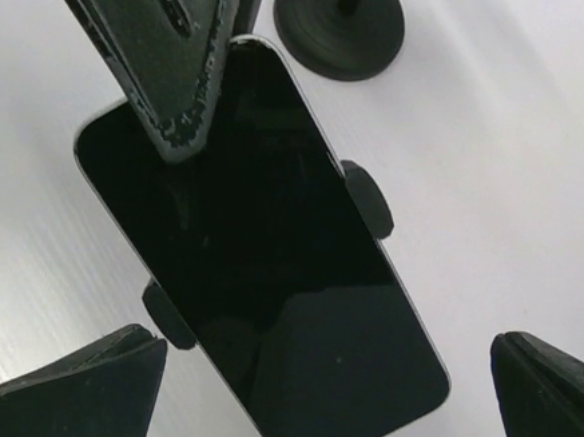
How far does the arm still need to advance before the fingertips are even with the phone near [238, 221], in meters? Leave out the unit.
0.05
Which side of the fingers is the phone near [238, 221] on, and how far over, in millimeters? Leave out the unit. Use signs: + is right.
-28
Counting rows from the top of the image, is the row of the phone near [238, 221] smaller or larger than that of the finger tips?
smaller
